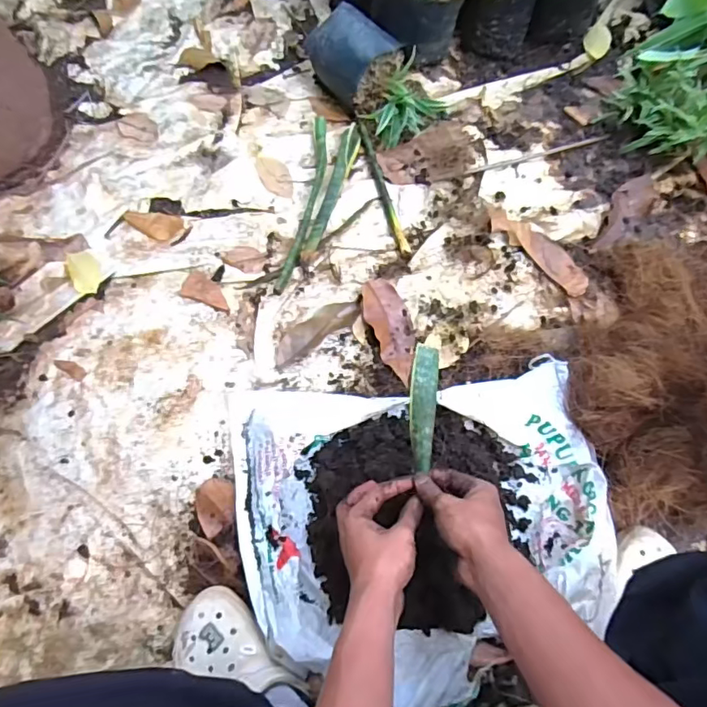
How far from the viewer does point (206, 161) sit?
812 millimetres

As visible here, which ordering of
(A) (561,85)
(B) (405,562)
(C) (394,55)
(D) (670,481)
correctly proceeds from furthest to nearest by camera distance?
(A) (561,85) → (C) (394,55) → (D) (670,481) → (B) (405,562)

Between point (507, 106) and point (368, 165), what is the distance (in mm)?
269

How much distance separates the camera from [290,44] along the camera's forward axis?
91.9 centimetres

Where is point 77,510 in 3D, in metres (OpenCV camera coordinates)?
(-0.344, 0.196, 0.662)

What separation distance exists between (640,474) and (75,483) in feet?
2.246

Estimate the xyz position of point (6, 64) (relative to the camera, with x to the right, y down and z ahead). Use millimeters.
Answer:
(-482, -402, 745)

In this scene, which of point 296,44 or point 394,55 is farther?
point 296,44

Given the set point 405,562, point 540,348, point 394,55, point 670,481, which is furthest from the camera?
point 394,55

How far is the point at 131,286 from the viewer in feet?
2.445

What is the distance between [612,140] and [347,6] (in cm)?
47.4

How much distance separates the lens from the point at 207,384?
707 mm

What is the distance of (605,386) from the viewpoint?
61.1 centimetres

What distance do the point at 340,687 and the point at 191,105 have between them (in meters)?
0.841

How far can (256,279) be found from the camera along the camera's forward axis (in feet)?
2.468

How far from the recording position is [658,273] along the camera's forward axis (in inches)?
27.99

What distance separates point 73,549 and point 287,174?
1.943 feet

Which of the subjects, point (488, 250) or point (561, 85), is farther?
point (561, 85)

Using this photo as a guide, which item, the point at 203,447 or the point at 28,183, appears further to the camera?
the point at 28,183

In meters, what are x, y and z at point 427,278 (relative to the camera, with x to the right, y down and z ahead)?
(0.107, -0.109, 0.764)

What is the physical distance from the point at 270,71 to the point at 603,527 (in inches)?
33.72

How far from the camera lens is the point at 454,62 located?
0.931 m

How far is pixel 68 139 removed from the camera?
2.819 feet
